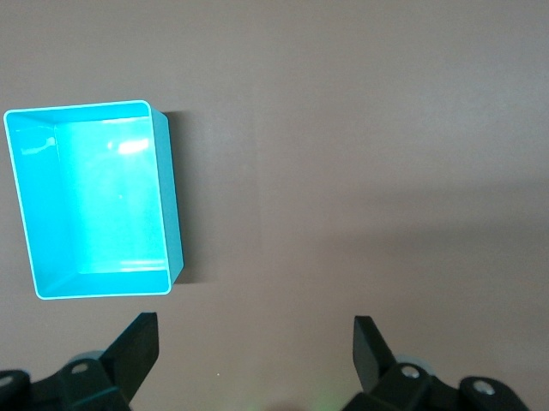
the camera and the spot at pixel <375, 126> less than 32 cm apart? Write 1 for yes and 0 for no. 0
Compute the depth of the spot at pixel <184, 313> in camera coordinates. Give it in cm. 67.5
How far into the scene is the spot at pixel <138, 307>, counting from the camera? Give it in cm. 67.6
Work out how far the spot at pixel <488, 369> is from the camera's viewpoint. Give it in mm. 674
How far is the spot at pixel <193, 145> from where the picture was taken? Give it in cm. 62.2
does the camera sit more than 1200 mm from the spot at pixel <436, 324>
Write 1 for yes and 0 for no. 0
